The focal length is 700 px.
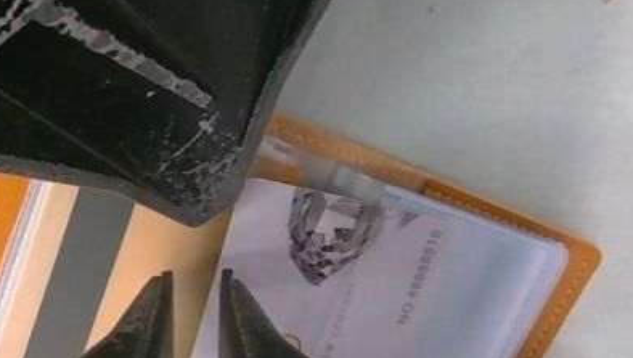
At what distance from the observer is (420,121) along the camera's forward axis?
0.176 metres

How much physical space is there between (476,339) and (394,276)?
3.1cm

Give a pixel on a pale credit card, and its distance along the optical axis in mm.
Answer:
(413,292), 172 mm

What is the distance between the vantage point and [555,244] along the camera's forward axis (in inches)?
7.34

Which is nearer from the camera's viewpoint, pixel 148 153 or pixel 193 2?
pixel 193 2

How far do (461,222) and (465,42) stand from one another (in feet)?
0.141

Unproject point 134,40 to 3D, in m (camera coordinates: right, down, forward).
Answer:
(-0.024, -0.018, 0.087)

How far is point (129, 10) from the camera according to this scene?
0.088 m

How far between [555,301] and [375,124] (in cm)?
7.7

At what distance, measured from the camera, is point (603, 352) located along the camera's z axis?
219 mm

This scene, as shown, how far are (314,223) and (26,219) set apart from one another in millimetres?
64

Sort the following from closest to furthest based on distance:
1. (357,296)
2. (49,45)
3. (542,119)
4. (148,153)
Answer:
(49,45) → (148,153) → (357,296) → (542,119)

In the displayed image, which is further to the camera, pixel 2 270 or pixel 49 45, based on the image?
pixel 2 270

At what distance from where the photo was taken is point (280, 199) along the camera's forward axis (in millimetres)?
154

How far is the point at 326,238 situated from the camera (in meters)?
0.160

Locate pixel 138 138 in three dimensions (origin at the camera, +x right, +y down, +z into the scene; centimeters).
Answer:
(-2.9, -0.7, 10.9)

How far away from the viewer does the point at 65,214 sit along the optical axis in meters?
0.143

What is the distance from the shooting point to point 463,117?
180mm
